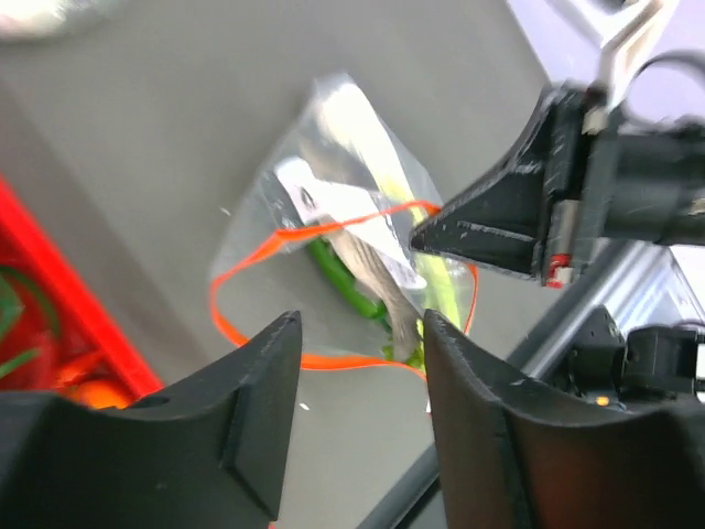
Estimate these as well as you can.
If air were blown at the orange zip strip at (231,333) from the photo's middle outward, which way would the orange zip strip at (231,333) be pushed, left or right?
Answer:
left
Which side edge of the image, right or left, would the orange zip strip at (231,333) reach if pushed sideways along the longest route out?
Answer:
right
